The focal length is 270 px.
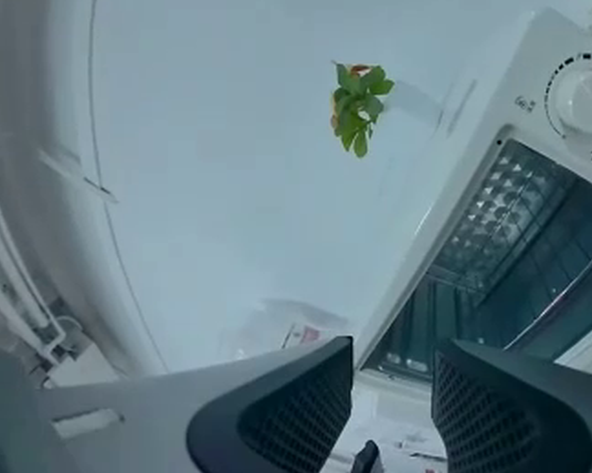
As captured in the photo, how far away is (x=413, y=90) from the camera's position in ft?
1.506

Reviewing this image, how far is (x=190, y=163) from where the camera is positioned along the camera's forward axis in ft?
2.749

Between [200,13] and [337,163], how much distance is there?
502 millimetres

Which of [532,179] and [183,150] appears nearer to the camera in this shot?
[532,179]

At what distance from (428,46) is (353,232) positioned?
47.7cm

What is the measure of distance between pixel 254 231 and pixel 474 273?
62.8cm

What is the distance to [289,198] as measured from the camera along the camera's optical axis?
2.441 ft

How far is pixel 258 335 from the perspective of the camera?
3.044 feet

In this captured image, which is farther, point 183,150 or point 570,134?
point 183,150

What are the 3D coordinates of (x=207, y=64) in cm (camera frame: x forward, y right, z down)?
(63.6, -24.3, -40.8)

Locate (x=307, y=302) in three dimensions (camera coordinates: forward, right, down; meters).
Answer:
(0.965, 0.035, 0.225)

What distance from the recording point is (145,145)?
89.4 centimetres

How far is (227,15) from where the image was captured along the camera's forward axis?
545mm

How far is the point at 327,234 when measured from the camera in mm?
758

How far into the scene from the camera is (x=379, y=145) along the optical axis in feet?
1.823

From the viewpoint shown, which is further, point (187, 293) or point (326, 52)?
point (187, 293)

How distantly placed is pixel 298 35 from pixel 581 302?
0.671 meters

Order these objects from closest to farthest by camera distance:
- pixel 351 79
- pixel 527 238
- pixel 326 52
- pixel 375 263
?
pixel 351 79 < pixel 527 238 < pixel 326 52 < pixel 375 263

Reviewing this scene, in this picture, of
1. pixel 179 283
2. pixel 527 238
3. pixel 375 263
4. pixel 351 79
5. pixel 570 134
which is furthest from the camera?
pixel 179 283

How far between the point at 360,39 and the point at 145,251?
3.971ft

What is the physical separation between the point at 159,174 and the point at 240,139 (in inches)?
15.10

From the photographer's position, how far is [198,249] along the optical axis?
1057 millimetres

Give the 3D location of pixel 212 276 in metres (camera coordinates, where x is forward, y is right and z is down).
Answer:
(1.118, -0.321, 0.154)
